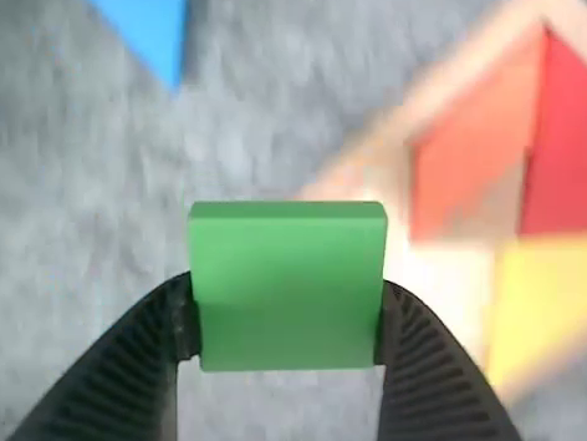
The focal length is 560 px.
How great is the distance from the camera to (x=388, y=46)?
0.548 feet

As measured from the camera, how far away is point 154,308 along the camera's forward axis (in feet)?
0.366

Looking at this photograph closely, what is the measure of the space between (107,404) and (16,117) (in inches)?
4.92

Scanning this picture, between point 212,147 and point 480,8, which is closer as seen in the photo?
point 480,8

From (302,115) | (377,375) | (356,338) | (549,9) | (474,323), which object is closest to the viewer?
(356,338)

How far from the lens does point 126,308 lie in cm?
21.5

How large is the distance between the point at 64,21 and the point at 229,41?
4.9 cm

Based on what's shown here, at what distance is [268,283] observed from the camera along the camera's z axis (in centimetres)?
11.4

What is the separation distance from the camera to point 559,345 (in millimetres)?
210

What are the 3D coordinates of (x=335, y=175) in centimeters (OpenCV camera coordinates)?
(1.4, -1.5, 18.3)

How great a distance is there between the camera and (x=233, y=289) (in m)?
0.115

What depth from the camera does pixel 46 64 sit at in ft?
0.559

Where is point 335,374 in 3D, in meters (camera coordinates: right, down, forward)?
(0.017, 0.063, 0.231)

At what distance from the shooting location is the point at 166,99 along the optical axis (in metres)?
0.176

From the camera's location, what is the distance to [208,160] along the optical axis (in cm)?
18.6

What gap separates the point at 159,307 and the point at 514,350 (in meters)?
0.151

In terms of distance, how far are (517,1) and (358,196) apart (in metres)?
0.074

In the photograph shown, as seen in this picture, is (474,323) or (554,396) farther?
(554,396)

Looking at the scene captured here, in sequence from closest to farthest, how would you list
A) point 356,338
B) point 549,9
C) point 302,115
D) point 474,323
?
point 356,338 → point 549,9 → point 302,115 → point 474,323

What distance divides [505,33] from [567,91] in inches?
1.02

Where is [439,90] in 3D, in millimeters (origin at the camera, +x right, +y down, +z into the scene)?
(44, -39, 167)

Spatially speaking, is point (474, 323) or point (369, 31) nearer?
point (369, 31)

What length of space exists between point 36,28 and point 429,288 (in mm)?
154
